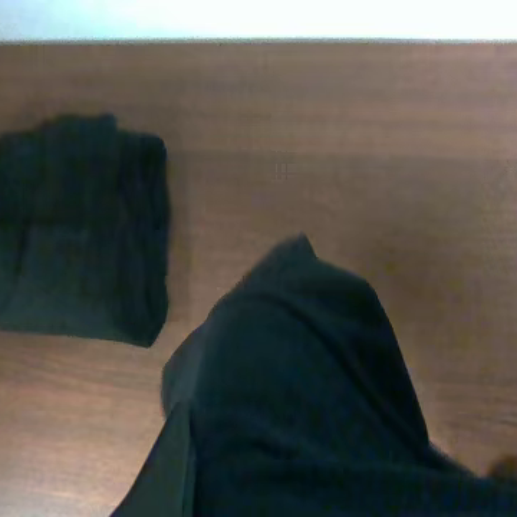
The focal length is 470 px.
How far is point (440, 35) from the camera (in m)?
0.52
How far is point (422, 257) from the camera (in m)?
0.47
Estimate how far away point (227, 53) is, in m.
0.56
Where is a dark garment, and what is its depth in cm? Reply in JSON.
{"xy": [38, 257], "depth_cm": 42.1}
